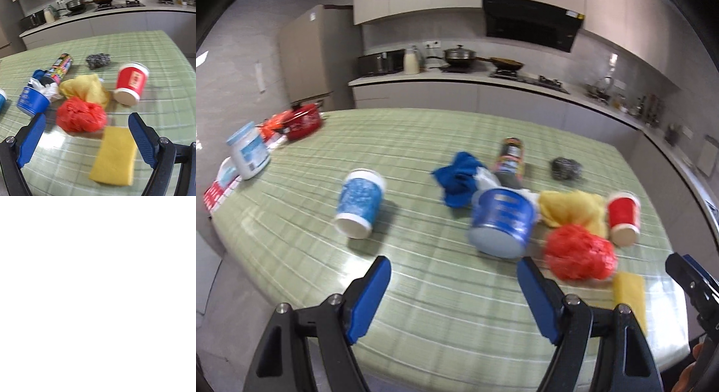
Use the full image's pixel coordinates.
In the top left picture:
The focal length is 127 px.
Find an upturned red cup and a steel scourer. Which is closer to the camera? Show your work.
Upturned red cup: at (132, 82), depth ~ 24.7 cm
Steel scourer: at (98, 60), depth ~ 39.0 cm
Comparison: 24.7 < 39.0
Answer: upturned red cup
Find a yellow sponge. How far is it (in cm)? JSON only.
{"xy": [114, 156], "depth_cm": 17.6}
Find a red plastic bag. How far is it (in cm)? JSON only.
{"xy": [81, 115], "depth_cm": 23.2}
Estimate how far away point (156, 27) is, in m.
1.356
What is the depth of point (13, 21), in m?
2.051
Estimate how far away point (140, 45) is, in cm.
46.1
